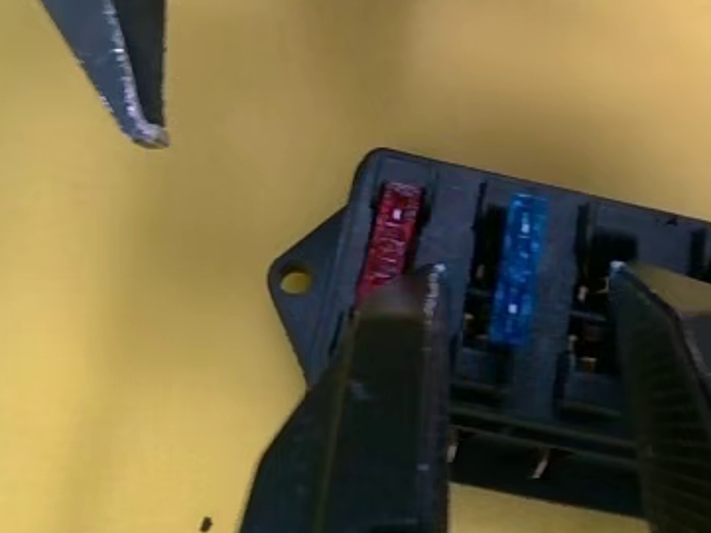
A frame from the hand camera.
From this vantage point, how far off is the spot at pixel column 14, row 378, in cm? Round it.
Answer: Roughly 13 cm.
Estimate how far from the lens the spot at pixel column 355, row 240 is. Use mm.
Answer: 114 mm or so.
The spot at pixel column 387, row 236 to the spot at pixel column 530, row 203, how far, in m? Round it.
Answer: Looks like 0.02 m.
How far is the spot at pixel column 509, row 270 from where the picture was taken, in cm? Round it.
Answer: The camera is 11 cm from the spot at pixel column 509, row 270.
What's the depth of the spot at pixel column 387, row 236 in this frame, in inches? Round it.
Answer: Roughly 4 in from the viewpoint.
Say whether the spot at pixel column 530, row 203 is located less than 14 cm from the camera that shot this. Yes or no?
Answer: yes
